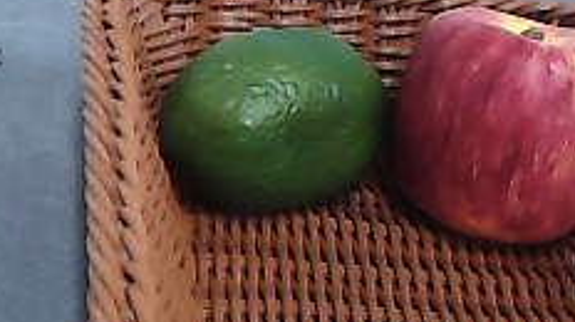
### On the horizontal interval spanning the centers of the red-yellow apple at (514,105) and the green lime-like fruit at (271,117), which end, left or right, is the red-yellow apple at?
right

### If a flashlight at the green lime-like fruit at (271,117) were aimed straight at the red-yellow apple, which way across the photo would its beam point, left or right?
right

